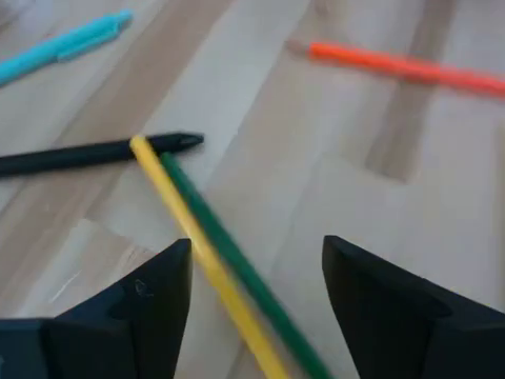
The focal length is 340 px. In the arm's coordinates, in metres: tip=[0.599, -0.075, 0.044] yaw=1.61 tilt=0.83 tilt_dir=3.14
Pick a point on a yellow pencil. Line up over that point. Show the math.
Yellow pencil: at (211, 262)
Spot straight below the gripper: (245, 279)
Gap right in the picture ≈ -0.015 m
Gap up in the picture ≈ 0.006 m
Picture right, in the arm's axes = (cos(yaw), sin(yaw)) = (cos(1.61), sin(1.61)) = (-0.039, 0.999)
Picture up, in the arm's axes = (-sin(yaw), cos(yaw)) = (-0.999, -0.039)
Move = gap right · picture right + gap up · picture up = -0.015 · (-0.039, 0.999) + 0.006 · (-0.999, -0.039) = (-0.005, -0.015) m
Target = tip + move = (0.599, -0.075) + (-0.005, -0.015) = (0.594, -0.090) m
Distance to move = √((-0.005)² + (-0.015)²) = 0.016 m
Lined up before moving (within 0.02 m)? 0.016 < 0.02, so yes
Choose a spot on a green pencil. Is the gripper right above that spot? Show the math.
Green pencil: at (242, 267)
Spot straight below the gripper: (245, 279)
Gap right in the picture ≈ -0.002 m
Gap up in the picture ≈ 0.005 m
Picture right, in the arm's axes = (cos(yaw), sin(yaw)) = (cos(1.61), sin(1.61)) = (-0.039, 0.999)
Picture up, in the arm's axes = (-sin(yaw), cos(yaw)) = (-0.999, -0.039)
Move = gap right · picture right + gap up · picture up = -0.002 · (-0.039, 0.999) + 0.005 · (-0.999, -0.039) = (-0.005, -0.002) m
Target = tip + move = (0.599, -0.075) + (-0.005, -0.002) = (0.594, -0.077) m
Distance to move = √((-0.005)² + (-0.002)²) = 0.005 m
Lined up (within 0.02 m)? 0.005 < 0.02, so yes
